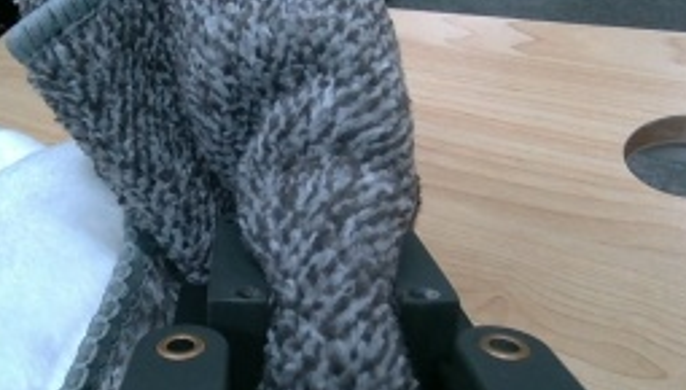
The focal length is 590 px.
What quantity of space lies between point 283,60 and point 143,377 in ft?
0.15

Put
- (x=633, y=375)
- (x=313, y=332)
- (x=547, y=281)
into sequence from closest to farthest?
(x=313, y=332) < (x=633, y=375) < (x=547, y=281)

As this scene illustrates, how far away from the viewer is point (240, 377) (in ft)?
0.24

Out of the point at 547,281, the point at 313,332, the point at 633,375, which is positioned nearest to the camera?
the point at 313,332

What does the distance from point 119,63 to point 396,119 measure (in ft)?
0.14

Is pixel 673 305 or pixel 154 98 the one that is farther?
pixel 673 305

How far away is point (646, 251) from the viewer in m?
0.24

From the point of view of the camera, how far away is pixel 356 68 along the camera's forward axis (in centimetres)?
8.2

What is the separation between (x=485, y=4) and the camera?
148.8 centimetres

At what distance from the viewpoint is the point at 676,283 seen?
0.23 metres

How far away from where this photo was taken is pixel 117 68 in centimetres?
8.7

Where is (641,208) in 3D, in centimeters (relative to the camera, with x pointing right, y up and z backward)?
(11.9, -0.6, -25.5)

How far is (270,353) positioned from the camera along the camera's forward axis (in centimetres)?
7.3

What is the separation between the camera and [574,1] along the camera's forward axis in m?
1.42

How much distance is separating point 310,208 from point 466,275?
7.16 inches

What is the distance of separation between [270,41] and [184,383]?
0.05 metres

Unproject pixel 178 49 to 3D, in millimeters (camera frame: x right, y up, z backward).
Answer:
(-25, 22, -86)

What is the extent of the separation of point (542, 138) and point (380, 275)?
23.5cm

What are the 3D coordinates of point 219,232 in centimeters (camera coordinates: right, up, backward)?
(-1.9, -0.6, -9.0)

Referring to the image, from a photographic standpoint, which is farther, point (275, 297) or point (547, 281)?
point (547, 281)

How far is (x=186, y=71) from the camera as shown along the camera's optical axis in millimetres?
86

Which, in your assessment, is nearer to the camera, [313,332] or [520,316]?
[313,332]
